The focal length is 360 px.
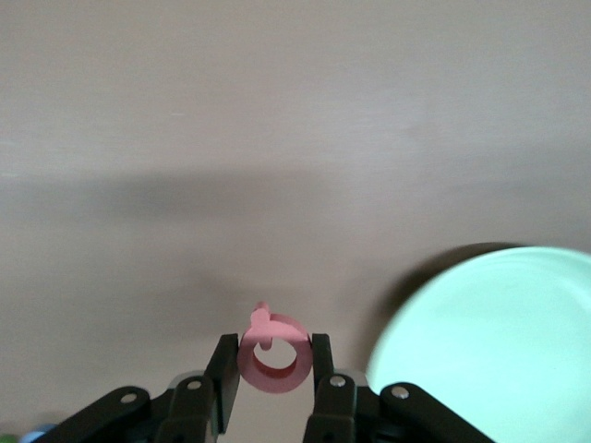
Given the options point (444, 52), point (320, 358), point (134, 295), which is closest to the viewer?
point (320, 358)

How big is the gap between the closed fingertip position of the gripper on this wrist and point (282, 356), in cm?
9.7

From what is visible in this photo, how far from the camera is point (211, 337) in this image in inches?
9.91

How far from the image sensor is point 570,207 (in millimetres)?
240

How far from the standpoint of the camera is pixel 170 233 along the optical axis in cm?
24.0

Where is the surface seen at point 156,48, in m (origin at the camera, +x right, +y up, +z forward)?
(-0.088, 0.109, 0.222)

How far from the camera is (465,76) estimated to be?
226 mm

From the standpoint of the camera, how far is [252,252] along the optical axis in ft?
0.797

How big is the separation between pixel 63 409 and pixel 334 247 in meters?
0.231

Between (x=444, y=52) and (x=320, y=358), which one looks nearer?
(x=320, y=358)

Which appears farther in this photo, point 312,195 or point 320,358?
point 312,195

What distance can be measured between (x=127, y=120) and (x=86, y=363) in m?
0.174

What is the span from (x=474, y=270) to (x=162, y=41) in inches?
9.80

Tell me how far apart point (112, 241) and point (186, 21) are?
150mm

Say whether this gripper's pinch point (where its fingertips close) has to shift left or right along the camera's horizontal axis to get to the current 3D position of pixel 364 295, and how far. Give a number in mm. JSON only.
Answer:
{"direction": "right", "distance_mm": 57}

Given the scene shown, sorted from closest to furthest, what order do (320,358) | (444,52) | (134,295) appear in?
(320,358), (444,52), (134,295)

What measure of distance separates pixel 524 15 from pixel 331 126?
0.453 feet

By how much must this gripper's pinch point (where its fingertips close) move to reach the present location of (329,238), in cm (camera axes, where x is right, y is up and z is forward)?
(3.2, 4.9, 7.8)

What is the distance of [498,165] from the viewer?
0.235 metres

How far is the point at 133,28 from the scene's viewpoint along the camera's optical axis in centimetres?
22.0

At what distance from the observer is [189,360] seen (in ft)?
0.834

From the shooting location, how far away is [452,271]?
0.717ft

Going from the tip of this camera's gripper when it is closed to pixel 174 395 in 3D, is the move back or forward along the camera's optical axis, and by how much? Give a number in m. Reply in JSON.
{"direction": "back", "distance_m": 0.053}

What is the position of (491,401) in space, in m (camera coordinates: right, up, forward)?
(0.141, -0.130, 0.257)

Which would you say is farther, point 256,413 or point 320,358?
point 256,413

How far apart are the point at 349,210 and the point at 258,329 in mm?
114

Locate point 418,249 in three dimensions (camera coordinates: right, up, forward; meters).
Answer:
(0.083, -0.018, 0.243)
